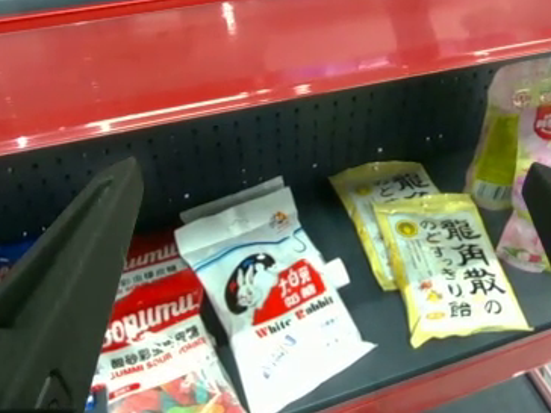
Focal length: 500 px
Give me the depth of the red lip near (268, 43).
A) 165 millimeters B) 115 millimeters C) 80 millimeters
A) 165 millimeters
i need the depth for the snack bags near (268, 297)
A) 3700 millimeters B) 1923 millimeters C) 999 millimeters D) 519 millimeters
D) 519 millimeters
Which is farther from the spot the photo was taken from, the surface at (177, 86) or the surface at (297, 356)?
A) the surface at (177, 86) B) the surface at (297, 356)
B) the surface at (297, 356)
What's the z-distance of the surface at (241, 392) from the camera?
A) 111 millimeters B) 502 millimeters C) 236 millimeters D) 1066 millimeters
B) 502 millimeters
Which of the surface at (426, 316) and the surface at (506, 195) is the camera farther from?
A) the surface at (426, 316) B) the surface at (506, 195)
B) the surface at (506, 195)
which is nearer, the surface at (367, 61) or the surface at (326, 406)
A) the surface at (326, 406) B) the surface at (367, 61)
B) the surface at (367, 61)
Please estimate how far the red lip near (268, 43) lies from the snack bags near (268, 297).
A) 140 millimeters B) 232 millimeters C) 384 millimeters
C) 384 millimeters
